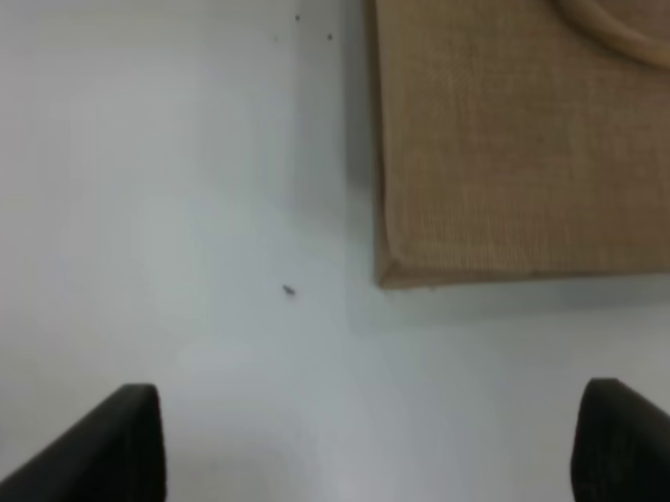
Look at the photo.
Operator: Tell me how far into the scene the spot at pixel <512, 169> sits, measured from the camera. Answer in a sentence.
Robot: The distance from the camera to the spot at pixel <512, 169> is 368 mm.
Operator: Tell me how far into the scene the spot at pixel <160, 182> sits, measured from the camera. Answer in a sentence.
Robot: The distance from the camera to the spot at pixel <160, 182> is 418 mm.
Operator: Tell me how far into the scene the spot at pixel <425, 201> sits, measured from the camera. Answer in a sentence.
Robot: The distance from the camera to the spot at pixel <425, 201> is 347 mm.
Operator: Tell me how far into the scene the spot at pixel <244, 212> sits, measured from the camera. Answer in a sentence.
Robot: The distance from the camera to the spot at pixel <244, 212> is 413 mm.
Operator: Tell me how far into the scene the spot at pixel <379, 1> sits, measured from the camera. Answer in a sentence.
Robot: The distance from the camera to the spot at pixel <379, 1> is 380 mm.
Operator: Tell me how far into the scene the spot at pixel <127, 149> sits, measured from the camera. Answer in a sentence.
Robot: The distance from the camera to the spot at pixel <127, 149> is 423 mm.
